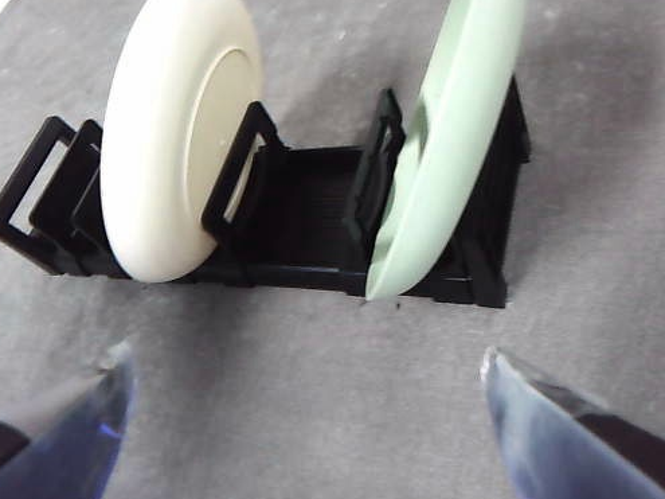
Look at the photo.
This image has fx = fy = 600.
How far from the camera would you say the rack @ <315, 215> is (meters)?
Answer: 0.444 m.
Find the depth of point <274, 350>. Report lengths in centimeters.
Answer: 40.0 cm.
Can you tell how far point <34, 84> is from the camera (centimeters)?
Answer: 75.8 cm.
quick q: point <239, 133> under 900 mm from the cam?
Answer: Yes.
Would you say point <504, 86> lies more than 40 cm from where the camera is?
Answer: No.
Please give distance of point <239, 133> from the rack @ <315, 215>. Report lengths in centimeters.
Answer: 8.1 cm.
